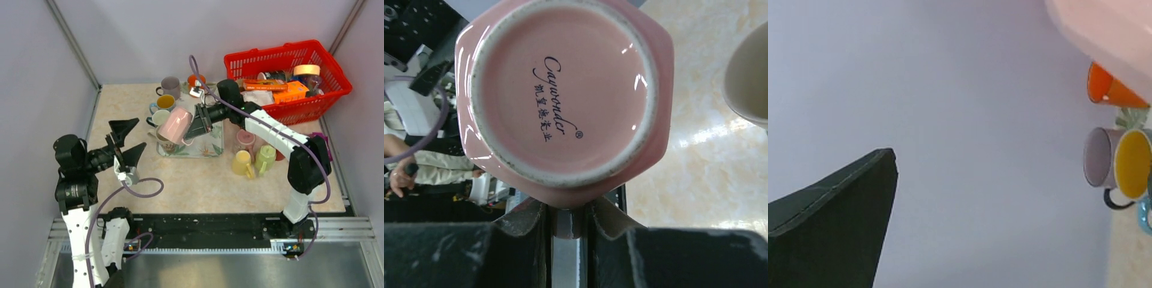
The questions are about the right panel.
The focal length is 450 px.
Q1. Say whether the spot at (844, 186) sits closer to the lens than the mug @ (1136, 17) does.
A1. Yes

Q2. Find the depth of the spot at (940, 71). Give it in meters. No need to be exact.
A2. 0.72 meters

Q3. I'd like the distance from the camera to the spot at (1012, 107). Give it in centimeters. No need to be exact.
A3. 74 centimeters

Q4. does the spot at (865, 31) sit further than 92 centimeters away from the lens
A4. No

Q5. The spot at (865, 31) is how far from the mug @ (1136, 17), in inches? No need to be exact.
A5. 22 inches

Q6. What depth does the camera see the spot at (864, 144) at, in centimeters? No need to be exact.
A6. 70 centimeters

